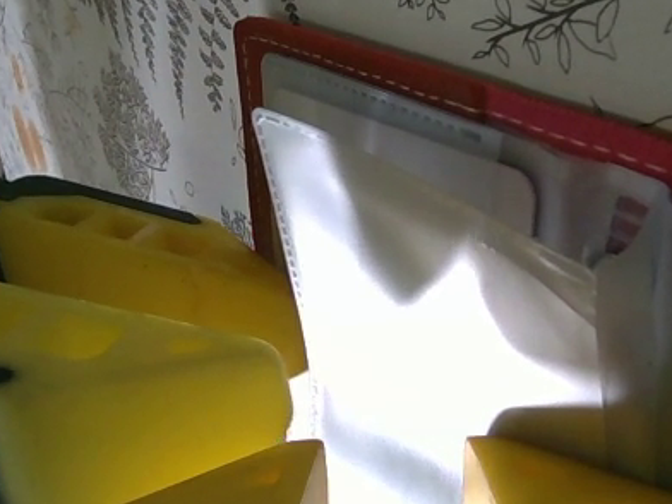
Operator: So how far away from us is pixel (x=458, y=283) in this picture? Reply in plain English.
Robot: The camera is 8.9 cm from pixel (x=458, y=283).
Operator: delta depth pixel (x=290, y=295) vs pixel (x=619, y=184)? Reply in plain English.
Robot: About 6.0 cm further away.
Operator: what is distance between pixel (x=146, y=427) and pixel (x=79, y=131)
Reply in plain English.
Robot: Around 21.7 cm, point to point.
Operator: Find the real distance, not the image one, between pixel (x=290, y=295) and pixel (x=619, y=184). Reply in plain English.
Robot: approx 7.2 cm
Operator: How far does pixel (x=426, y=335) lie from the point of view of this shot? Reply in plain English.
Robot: I'd estimate 10.0 cm.
